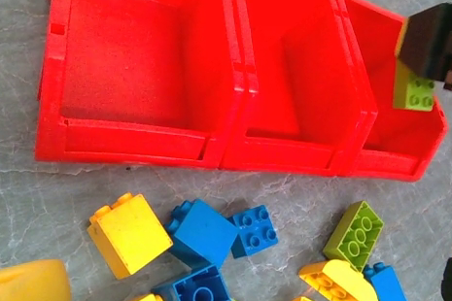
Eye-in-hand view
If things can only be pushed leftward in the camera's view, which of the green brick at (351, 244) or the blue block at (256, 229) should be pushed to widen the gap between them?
the blue block
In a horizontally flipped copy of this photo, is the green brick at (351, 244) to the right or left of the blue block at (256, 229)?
left
